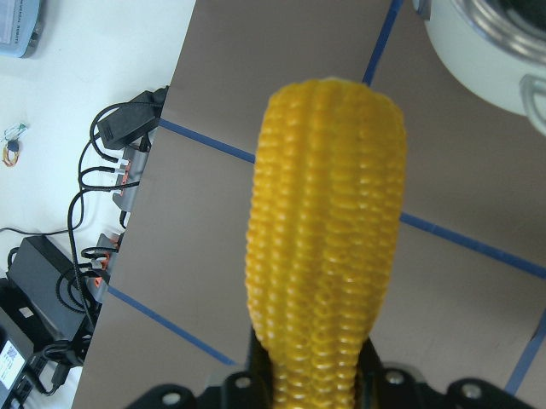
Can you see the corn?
yes
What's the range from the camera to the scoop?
I can't find the scoop in this picture.
